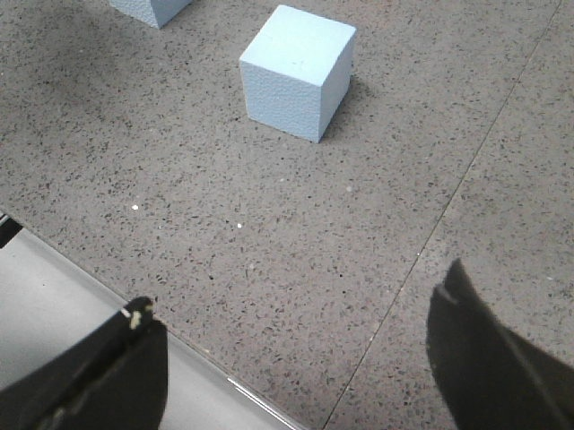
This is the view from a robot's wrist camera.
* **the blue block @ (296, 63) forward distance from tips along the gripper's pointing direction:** 200 mm
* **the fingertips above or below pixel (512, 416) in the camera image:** Above
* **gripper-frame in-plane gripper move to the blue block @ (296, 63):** Right: 3 mm / up: 56 mm
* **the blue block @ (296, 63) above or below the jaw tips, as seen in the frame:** Above
